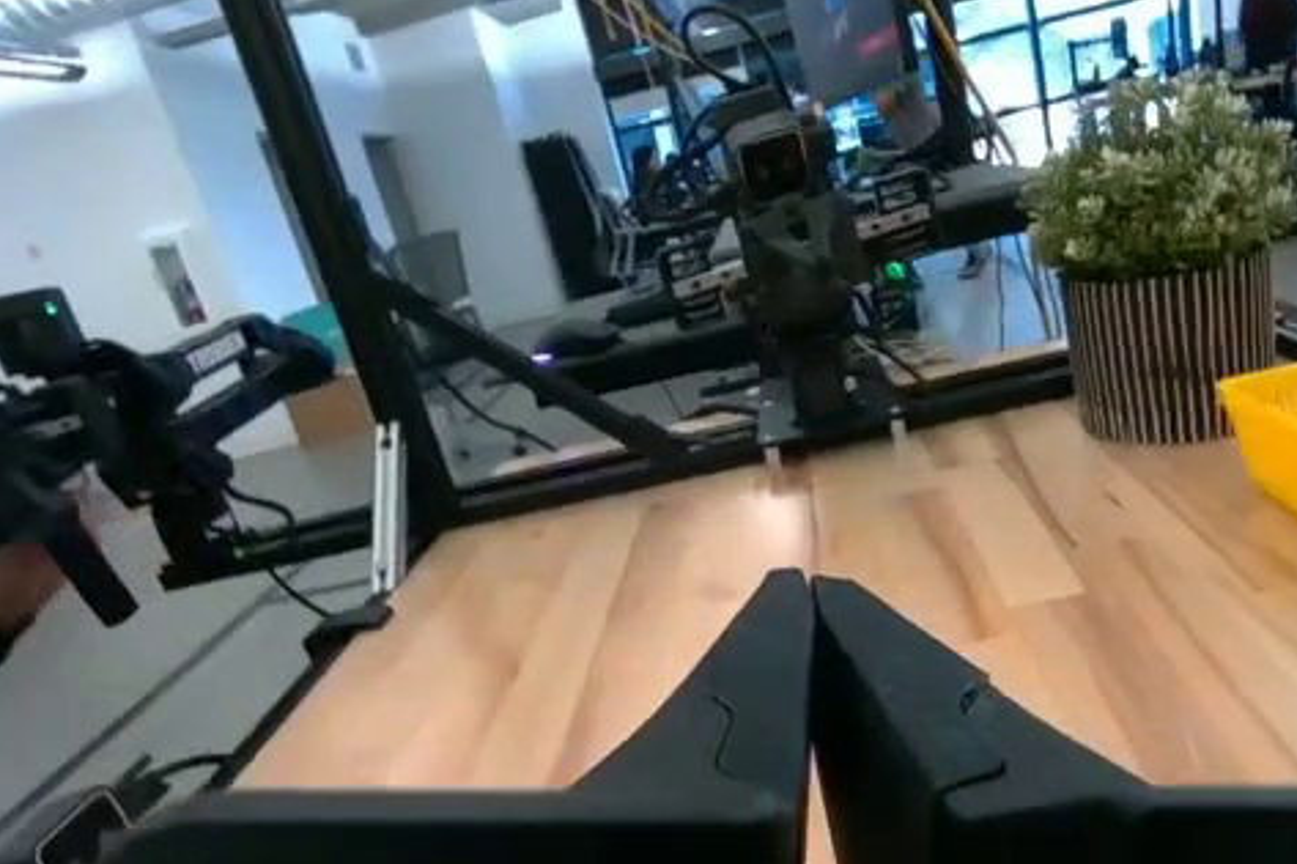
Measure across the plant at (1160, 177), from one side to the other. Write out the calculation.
True size ≈ 12.4 cm
Opposite edges: (1152, 81), (1169, 272)
Apparent size = sqrt((1169 - 1152)^2 + (272 - 81)^2) = 192 px
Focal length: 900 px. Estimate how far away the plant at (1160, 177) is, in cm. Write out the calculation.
Distance = focal length * true size / apparent size = 900 * 12.4 / 192 = 58.1 cm
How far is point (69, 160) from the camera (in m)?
4.191
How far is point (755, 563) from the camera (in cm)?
58.2
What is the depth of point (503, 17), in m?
4.244
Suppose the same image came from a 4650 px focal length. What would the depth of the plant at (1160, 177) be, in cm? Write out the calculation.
Distance = focal length * true size / apparent size = 4650 * 12.4 / 192 = 300.3 cm
